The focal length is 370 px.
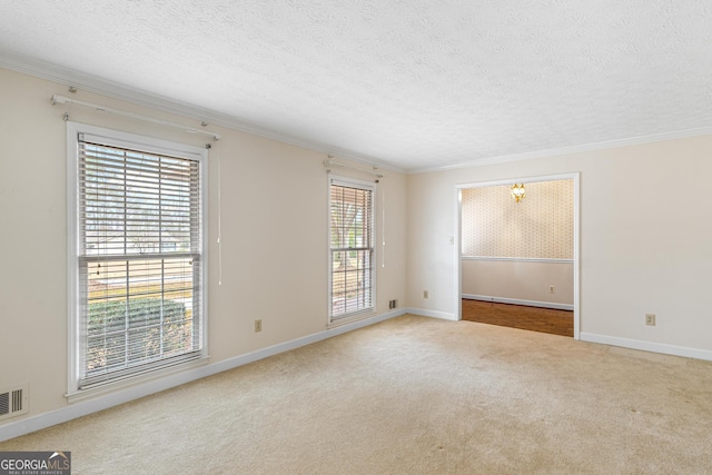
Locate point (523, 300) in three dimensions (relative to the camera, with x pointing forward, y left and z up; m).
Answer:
(6.90, -3.14, -1.19)

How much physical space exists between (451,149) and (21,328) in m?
4.32

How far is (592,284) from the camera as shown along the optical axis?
171 inches

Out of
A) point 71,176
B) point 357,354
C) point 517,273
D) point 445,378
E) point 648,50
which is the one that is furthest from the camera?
point 517,273

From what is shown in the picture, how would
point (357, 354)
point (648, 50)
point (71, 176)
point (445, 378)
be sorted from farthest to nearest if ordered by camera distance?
point (357, 354)
point (445, 378)
point (71, 176)
point (648, 50)

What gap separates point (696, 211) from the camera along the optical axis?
377cm

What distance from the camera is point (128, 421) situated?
8.28 feet

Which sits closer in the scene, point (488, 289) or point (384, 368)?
point (384, 368)

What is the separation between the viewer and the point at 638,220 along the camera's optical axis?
13.4ft

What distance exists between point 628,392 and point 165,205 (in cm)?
406

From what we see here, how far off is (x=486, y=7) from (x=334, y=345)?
3.55 meters

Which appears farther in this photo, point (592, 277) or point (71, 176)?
point (592, 277)

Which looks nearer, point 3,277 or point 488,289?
point 3,277

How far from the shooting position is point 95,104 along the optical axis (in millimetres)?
2639

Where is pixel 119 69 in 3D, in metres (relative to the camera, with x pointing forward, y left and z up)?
(2.43, 1.56, 1.11)

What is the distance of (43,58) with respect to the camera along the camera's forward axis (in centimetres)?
229

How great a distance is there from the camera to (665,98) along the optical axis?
2893 millimetres

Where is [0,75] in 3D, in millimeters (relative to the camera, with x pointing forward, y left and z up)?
(2258, 2183, 998)

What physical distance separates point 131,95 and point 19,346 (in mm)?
1882

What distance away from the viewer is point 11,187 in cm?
231

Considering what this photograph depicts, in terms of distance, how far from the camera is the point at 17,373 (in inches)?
91.7

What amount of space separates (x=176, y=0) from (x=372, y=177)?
12.1 ft

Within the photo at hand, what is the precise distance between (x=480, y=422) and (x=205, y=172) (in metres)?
2.96
